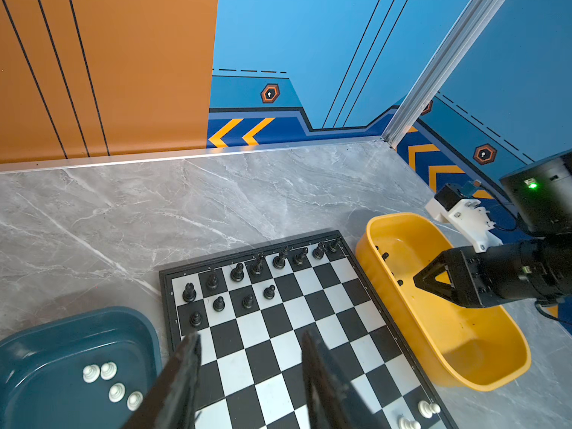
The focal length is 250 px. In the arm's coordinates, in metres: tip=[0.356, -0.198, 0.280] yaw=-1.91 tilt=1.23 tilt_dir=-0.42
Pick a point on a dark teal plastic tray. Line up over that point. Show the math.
Dark teal plastic tray: pixel (21, 387)
Going straight down, the gripper lands at: (197, 418)
Gap right in the image ≈ -0.183 m
Gap up in the image ≈ 0.021 m
Image right, in the arm's axes = (cos(yaw), sin(yaw)) = (cos(-1.91), sin(-1.91)) = (-0.333, -0.943)
Image up, in the arm's axes = (-sin(yaw), cos(yaw)) = (0.943, -0.333)
Move = gap right · image right + gap up · image up = -0.183 · (-0.333, -0.943) + 0.021 · (0.943, -0.333) = (0.081, 0.166) m
Target = tip + move = (0.356, -0.198) + (0.081, 0.166) = (0.437, -0.032) m
Length of the move = √(0.081² + 0.166²) = 0.185 m
Already lined up (within 0.02 m)? 0.185 ≥ 0.02, so no
